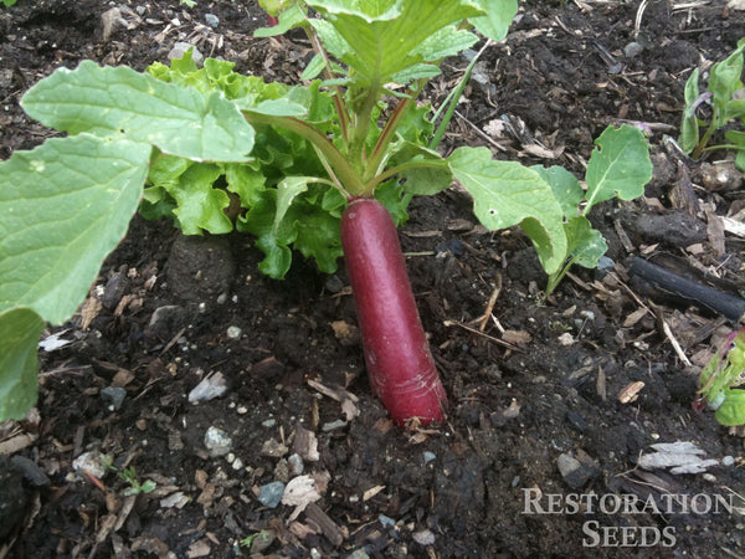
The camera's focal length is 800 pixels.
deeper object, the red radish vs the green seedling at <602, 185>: green seedling
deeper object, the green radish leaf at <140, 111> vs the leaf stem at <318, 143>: leaf stem
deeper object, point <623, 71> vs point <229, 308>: point <623, 71>
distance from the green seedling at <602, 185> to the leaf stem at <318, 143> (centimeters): 19.3
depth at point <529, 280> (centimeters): 50.3
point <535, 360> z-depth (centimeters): 45.5
